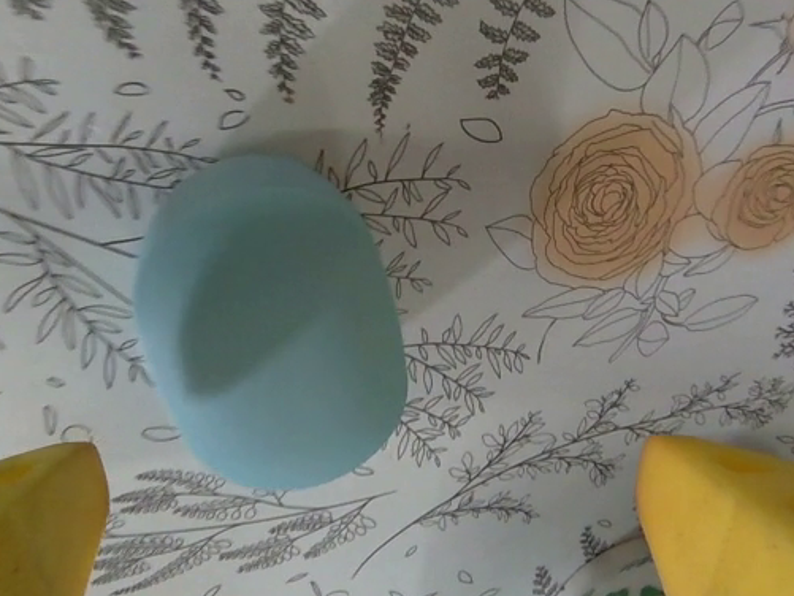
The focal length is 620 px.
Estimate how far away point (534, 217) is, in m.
0.13
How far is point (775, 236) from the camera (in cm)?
14.7
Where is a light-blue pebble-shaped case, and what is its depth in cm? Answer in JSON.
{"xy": [268, 322], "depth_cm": 9.6}
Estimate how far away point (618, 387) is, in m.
0.15
